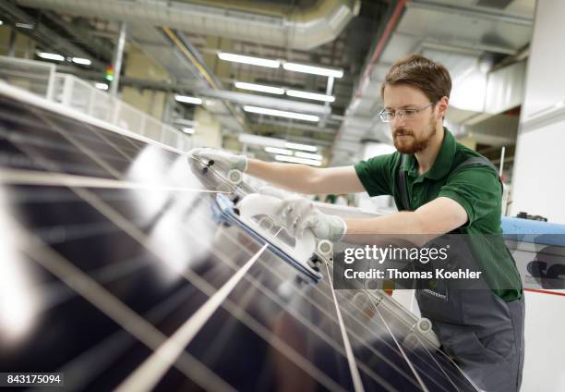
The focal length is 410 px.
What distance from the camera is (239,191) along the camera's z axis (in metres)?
1.40

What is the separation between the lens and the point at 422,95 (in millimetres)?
1475

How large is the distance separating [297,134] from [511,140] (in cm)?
1592

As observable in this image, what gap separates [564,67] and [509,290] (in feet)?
7.31

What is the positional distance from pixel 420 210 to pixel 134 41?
9.91 meters

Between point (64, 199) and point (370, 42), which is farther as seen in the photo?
point (370, 42)

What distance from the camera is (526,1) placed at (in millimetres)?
4281

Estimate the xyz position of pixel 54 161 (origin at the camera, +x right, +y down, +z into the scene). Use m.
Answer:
(-0.37, -0.06, 0.67)

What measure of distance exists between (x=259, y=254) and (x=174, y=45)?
31.2 ft

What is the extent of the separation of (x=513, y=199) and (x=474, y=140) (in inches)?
209

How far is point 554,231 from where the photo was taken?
2.00 meters

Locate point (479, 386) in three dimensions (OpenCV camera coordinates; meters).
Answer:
(0.59, 0.57, 1.24)

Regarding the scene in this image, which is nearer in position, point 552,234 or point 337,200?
point 552,234

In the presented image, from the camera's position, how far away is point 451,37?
17.0 feet

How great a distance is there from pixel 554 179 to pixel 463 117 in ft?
15.8

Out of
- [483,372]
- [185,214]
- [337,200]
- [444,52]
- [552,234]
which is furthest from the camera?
[337,200]

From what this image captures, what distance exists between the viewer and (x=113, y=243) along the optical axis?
0.56m

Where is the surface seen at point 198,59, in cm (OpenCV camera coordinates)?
(-225, -367, 1112)

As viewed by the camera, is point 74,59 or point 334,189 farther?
point 74,59

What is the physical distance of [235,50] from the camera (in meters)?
14.0

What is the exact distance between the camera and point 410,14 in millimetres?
4691

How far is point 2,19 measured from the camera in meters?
8.94

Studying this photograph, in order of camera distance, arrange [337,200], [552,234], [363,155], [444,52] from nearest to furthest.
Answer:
[552,234], [444,52], [337,200], [363,155]
